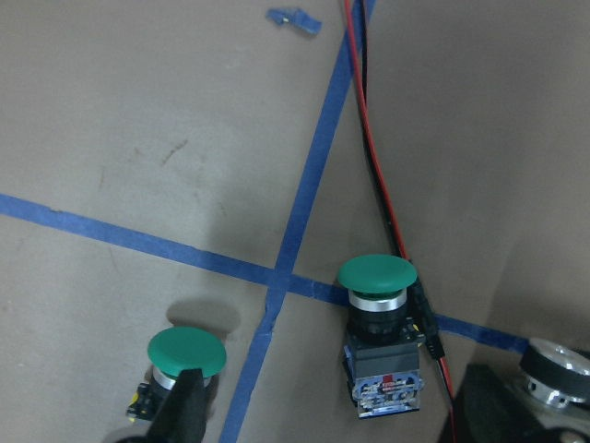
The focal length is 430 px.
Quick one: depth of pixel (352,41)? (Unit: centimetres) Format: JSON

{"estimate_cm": 20.9}

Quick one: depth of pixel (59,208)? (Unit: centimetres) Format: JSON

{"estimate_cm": 21.2}

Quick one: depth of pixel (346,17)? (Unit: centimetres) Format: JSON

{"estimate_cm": 20.8}

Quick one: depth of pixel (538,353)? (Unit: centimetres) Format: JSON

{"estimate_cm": 18.3}

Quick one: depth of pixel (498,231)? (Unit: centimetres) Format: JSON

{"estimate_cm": 23.6}

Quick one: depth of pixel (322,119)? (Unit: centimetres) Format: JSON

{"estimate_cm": 21.6}

